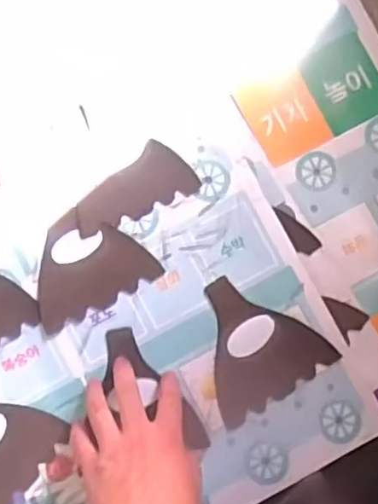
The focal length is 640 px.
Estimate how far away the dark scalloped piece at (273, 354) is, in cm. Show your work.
Edge pixels: (210, 283), (287, 396)
Real size: about 12.6 cm
Size in pixels = sqrt((287 - 210)^2 + (396 - 283)^2) = 137 px
Depth = focal length * real size / size in pixels = 640 * 12.6 / 137 = 58.9 cm
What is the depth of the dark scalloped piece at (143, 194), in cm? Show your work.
Edge pixels: (76, 220), (192, 168)
Real size: about 12.0 cm
Size in pixels = sqrt((192 - 76)^2 + (220 - 168)^2) = 127 px
Depth = focal length * real size / size in pixels = 640 * 12.0 / 127 = 60.5 cm
